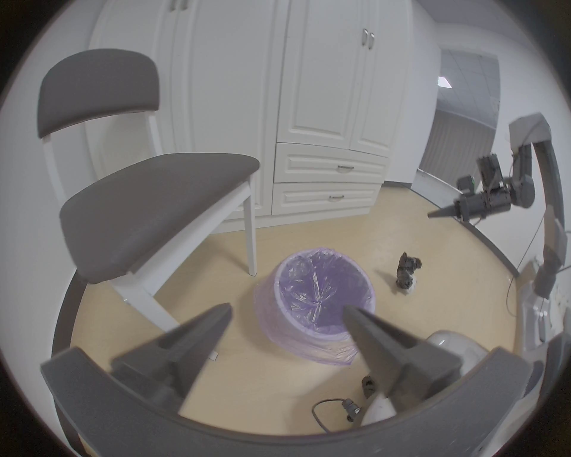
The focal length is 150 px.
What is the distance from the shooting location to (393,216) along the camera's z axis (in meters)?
1.166

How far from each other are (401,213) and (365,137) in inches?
35.78

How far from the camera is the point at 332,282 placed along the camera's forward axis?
407 millimetres

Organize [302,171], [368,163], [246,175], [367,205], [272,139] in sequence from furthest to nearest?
[367,205] → [368,163] → [302,171] → [272,139] → [246,175]

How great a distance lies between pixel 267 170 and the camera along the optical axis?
658 mm

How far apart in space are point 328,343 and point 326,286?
7.45 inches

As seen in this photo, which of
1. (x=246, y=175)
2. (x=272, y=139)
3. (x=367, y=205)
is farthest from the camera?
(x=367, y=205)

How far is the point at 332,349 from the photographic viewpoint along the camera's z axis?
23.1 centimetres

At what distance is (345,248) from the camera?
782 millimetres

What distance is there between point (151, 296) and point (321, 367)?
470 millimetres

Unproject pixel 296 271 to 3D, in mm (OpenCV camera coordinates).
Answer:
(28, 106, 378)

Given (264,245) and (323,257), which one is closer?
(323,257)

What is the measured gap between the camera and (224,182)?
22.8cm

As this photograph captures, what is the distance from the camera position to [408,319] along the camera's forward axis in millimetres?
460

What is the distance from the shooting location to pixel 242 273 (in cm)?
60.2

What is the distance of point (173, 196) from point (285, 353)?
48.3 cm

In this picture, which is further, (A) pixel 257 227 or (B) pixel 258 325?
(A) pixel 257 227

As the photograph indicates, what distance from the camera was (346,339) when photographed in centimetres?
22.7

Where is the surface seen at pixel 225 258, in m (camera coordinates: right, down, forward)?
(-0.266, 0.133, 0.654)

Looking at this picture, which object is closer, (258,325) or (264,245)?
(258,325)

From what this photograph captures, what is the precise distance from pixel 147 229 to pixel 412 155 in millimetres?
2713

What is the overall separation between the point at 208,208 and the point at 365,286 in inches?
14.46

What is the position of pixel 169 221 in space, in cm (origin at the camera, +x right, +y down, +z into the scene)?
(-12.2, -0.8, 14.0)
